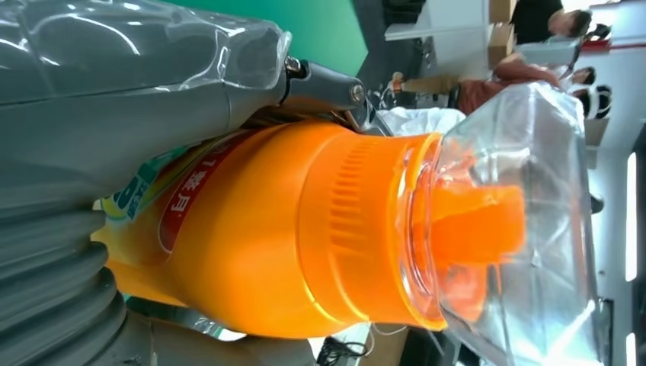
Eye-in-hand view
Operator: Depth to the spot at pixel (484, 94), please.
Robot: 210.6 cm
